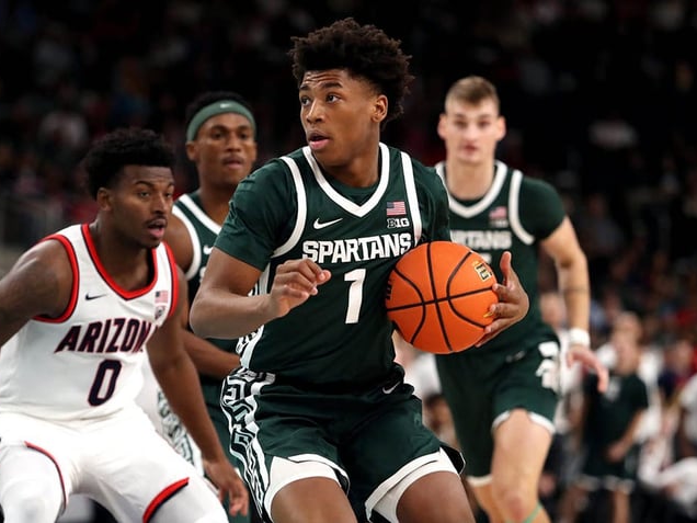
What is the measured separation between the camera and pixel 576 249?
707 cm

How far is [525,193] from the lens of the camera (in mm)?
6968

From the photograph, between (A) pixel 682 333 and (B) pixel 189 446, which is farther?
(A) pixel 682 333

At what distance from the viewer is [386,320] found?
4831mm

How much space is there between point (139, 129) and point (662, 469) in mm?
9032

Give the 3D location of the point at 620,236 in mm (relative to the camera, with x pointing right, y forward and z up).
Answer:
(3940, 18417, 365)

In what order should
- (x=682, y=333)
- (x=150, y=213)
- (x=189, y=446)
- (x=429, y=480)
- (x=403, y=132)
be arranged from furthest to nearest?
(x=403, y=132) → (x=682, y=333) → (x=189, y=446) → (x=150, y=213) → (x=429, y=480)

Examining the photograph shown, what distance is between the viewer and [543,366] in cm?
689

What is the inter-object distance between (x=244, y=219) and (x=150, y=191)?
118cm

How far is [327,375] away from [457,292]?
0.58 metres

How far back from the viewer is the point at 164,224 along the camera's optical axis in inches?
220

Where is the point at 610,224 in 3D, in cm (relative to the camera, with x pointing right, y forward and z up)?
(378, 1832, 54)

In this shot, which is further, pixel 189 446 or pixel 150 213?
pixel 189 446

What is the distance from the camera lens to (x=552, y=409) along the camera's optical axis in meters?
6.86

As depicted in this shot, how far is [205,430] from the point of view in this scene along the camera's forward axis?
5806mm

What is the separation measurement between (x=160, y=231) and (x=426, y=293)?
146cm

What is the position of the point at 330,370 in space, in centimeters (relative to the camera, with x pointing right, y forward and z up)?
(-7, 472, -41)

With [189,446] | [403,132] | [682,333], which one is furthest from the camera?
[403,132]

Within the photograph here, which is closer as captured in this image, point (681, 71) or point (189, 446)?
point (189, 446)

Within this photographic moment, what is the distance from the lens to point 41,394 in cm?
546

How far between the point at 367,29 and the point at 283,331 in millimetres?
1186

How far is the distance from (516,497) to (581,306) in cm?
119

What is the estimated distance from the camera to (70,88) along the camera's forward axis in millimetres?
17556
